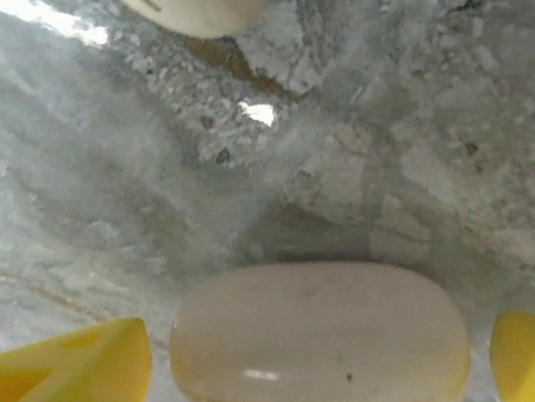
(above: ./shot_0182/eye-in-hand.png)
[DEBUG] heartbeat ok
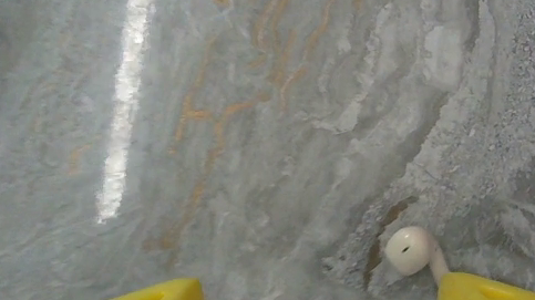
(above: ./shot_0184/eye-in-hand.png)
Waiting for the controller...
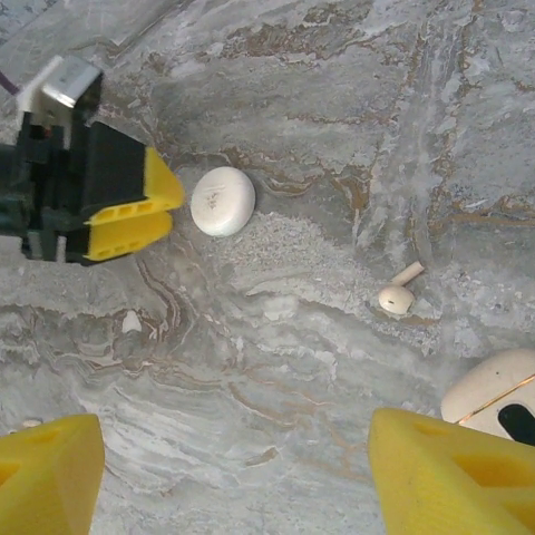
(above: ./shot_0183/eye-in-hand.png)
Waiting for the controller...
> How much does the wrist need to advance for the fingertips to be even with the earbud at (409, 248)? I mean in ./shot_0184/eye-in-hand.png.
0.05 meters
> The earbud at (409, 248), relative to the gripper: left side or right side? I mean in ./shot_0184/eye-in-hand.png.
Right
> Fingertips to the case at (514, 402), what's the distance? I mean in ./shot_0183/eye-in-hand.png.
0.15 meters
